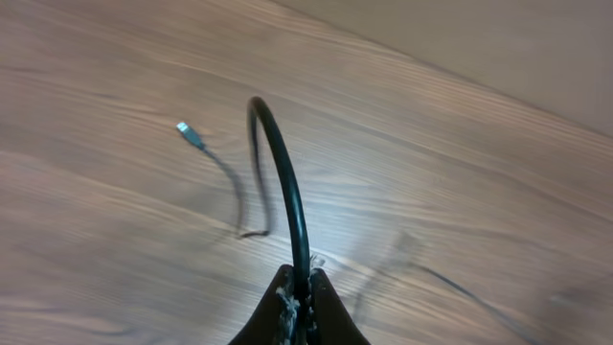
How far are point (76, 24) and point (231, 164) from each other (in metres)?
0.32

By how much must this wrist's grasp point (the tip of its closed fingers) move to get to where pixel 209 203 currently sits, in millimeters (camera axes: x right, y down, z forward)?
(-139, 10, 348)

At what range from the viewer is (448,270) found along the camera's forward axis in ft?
1.61

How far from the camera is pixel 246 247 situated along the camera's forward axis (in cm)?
44.0

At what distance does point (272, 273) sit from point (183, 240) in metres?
0.13

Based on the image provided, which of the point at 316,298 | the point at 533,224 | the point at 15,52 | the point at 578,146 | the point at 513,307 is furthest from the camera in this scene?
the point at 578,146

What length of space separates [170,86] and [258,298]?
1.107 feet

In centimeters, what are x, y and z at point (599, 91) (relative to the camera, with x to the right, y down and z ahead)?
(49.1, -13.7, 51.9)

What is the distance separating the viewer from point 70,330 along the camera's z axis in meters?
0.38

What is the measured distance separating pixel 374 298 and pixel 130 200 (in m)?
0.37

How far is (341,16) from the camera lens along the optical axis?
528 millimetres

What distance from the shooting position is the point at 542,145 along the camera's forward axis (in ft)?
1.91

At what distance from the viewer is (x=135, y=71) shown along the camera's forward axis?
1.528ft

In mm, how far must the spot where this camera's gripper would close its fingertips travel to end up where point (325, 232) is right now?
376

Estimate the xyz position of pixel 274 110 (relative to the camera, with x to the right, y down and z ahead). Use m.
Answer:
(-0.053, -0.099, 0.494)

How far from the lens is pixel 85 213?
410 millimetres

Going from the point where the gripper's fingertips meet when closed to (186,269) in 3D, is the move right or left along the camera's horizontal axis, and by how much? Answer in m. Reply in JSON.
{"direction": "left", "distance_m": 0.163}

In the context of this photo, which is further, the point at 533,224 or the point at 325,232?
the point at 533,224

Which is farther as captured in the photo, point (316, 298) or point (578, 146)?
point (578, 146)

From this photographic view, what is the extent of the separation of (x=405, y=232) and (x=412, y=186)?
0.08m

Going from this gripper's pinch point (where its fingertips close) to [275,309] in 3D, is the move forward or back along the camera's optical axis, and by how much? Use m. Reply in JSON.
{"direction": "back", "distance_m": 0.029}

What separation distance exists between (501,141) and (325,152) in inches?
13.19

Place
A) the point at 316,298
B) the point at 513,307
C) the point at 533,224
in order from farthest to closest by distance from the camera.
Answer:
the point at 533,224
the point at 513,307
the point at 316,298

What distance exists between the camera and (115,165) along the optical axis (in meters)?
0.43

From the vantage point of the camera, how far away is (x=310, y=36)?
1.762 ft

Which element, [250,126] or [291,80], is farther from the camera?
[291,80]

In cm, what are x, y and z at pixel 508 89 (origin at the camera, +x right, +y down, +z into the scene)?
(37.4, -15.5, 57.5)
